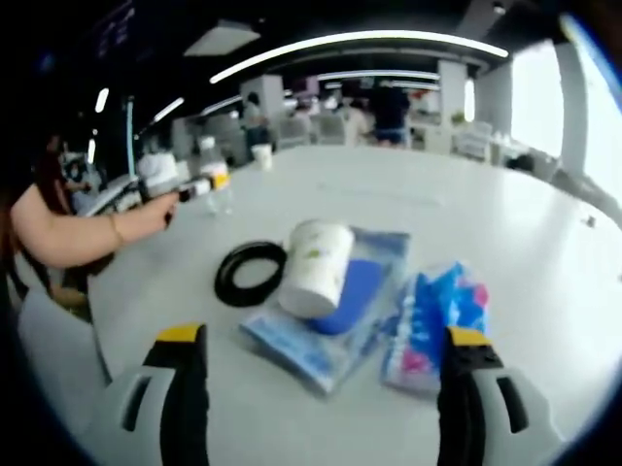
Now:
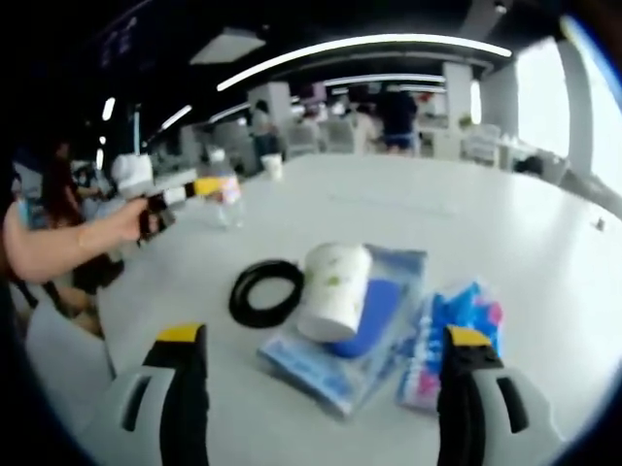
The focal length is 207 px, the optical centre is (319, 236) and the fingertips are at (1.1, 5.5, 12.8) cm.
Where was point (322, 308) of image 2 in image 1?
[301, 280]
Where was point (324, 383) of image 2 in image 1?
[304, 359]
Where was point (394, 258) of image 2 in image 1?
[377, 240]
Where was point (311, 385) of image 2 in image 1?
[292, 361]
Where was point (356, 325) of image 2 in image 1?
[336, 299]
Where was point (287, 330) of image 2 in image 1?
[269, 306]
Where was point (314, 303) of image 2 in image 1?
[294, 276]
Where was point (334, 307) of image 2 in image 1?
[314, 278]
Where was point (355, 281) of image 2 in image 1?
[335, 255]
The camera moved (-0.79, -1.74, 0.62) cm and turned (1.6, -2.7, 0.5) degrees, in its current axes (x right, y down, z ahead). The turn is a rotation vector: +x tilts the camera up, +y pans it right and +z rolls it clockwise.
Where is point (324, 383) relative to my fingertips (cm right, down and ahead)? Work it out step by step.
Match in image 1: (304, 359)
Lens distortion: too large to triangulate
Estimated depth ≈ 14.2 cm
Right of the camera ≈ 0.4 cm
Down from the camera ≈ 12.4 cm
Offset = (right, down, depth) − fingertips = (0.4, 12.4, 14.2) − (1.1, 5.5, 12.8) = (-0.7, 6.9, 1.4) cm
Would the fingertips close on that exact spot? no
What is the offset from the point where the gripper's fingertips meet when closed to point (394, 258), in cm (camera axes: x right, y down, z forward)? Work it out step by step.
Match in image 1: (377, 240)
Lens distortion: too large to triangulate
Estimated depth ≈ 26.1 cm
Right of the camera ≈ 9.8 cm
Down from the camera ≈ 2.9 cm
Offset = (right, down, depth) − fingertips = (9.8, 2.9, 26.1) − (1.1, 5.5, 12.8) = (8.7, -2.6, 13.3) cm
Would the fingertips close on that exact spot? no
